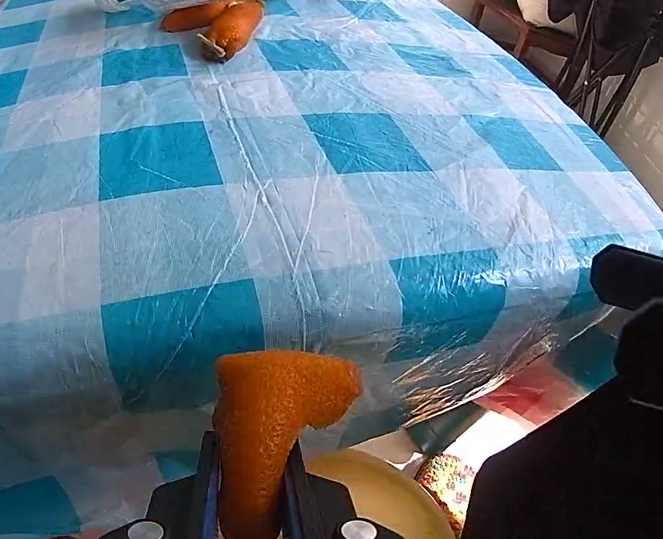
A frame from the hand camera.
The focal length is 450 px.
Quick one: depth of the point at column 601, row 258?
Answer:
12.3cm
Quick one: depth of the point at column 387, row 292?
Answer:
17.0cm
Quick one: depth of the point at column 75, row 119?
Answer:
20.8cm
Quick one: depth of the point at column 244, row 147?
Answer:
21.2cm
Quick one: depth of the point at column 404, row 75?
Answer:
30.5cm
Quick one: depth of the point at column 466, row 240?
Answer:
19.8cm
